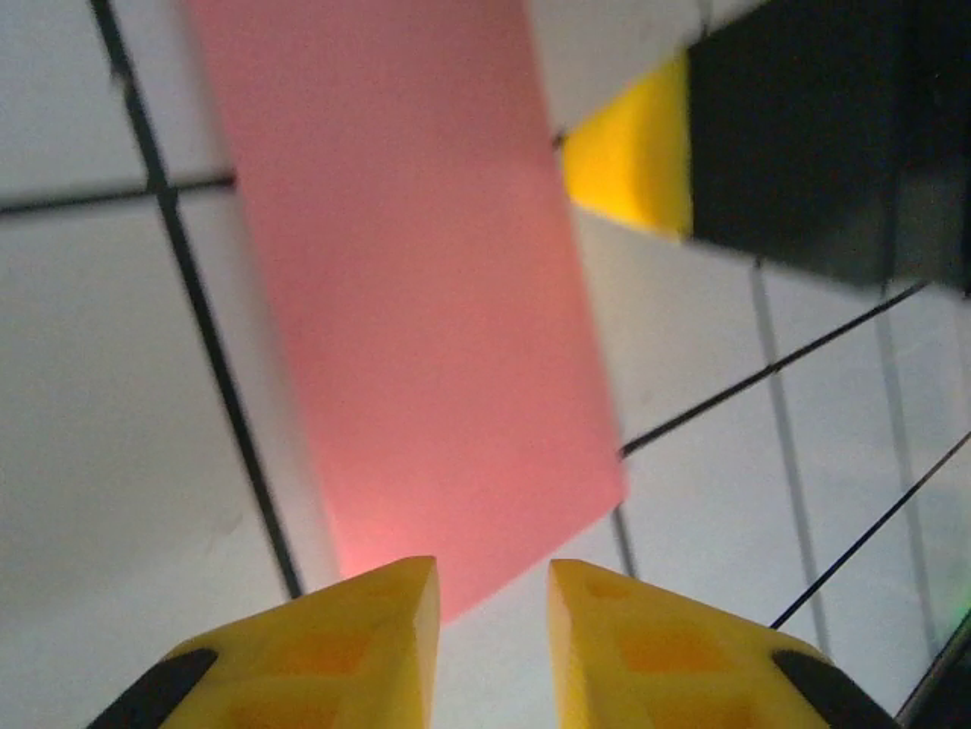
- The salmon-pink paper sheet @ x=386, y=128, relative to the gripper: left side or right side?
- Hmm, left.
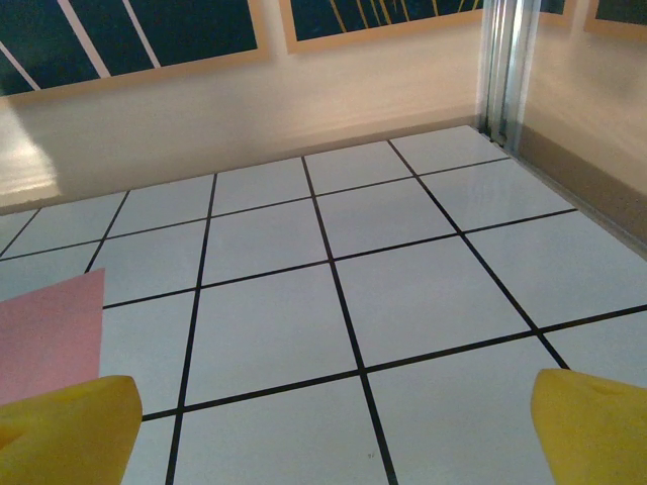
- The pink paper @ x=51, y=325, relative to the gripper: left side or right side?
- Hmm, left.
